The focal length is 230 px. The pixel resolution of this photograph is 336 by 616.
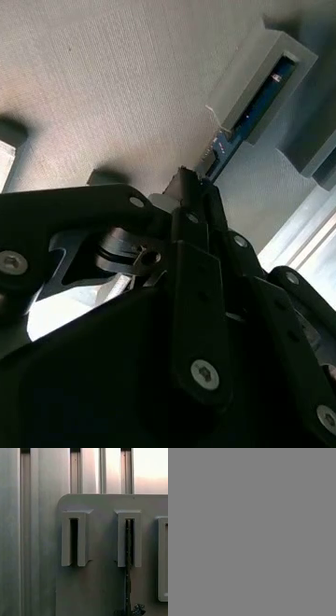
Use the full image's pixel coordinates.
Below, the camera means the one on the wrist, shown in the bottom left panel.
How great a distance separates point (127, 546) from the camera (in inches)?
5.78

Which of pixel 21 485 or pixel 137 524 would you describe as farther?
pixel 21 485

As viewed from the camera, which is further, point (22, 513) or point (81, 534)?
point (22, 513)

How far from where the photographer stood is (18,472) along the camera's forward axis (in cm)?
18.0

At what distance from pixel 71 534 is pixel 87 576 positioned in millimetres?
41

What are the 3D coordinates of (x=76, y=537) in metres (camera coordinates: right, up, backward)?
(-0.005, -0.003, -0.153)

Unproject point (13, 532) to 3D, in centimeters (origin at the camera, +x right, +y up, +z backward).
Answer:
(-5.4, 0.0, -18.2)

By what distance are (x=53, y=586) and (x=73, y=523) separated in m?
0.057

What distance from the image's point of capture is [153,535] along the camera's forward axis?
0.537 ft

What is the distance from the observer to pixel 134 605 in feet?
0.526

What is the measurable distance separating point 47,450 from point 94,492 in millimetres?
49

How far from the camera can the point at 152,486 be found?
0.169 meters

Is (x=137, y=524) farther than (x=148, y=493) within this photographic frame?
No

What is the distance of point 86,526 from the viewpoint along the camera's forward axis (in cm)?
15.3

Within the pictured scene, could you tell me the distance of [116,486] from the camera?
0.173m

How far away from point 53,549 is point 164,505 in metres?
0.089

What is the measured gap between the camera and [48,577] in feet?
0.591
